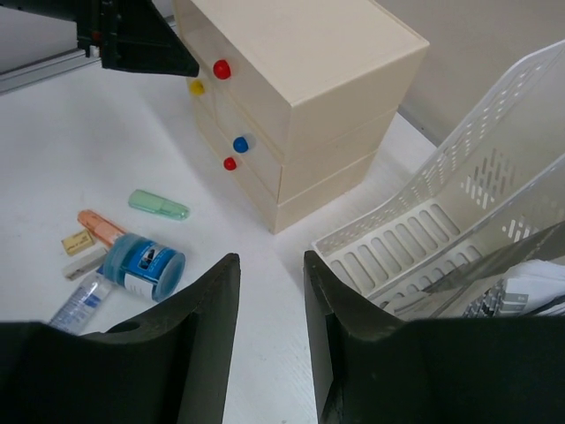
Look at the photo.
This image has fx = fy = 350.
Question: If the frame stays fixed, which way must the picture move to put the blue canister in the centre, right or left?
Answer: Right.

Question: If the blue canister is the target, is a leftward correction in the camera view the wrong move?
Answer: No.

